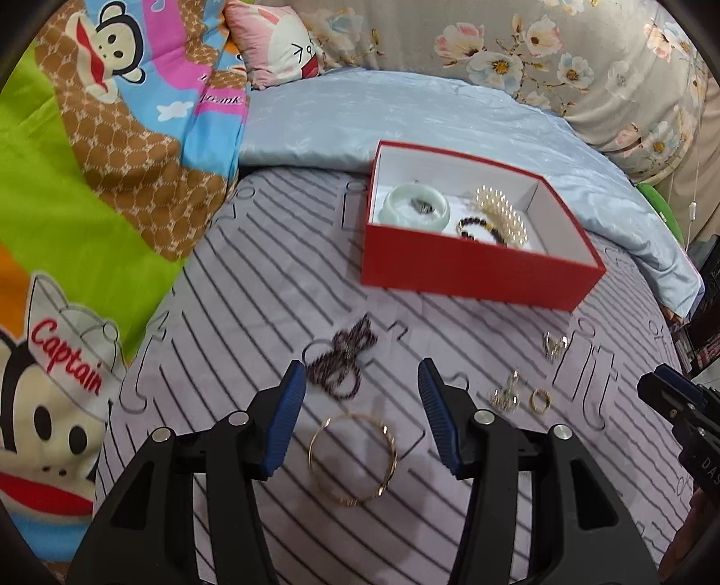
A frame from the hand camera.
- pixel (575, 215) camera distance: 32.4 centimeters
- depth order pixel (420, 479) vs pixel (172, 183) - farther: pixel (172, 183)
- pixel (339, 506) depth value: 13.0 centimeters
